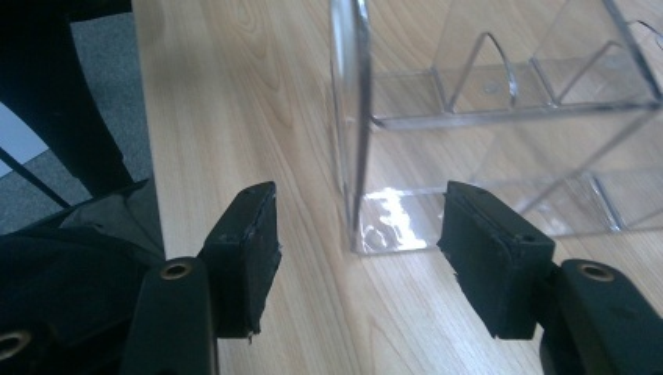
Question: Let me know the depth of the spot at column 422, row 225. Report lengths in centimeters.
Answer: 20.7 cm

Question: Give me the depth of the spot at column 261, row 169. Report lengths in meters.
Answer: 0.230 m

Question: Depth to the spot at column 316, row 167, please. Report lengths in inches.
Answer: 9.0 in

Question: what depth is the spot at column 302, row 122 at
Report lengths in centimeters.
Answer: 24.9 cm

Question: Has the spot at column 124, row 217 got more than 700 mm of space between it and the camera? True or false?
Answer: false

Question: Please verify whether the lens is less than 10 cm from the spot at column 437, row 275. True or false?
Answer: false

